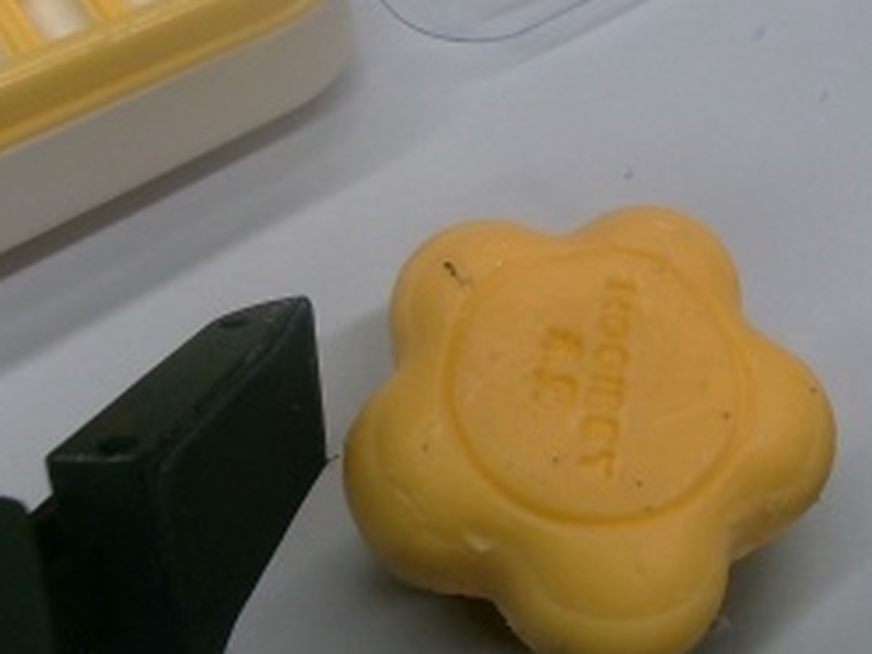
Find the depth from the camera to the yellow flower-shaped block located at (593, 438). 9.1 centimeters
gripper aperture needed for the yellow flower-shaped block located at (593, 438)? 5.7 centimeters
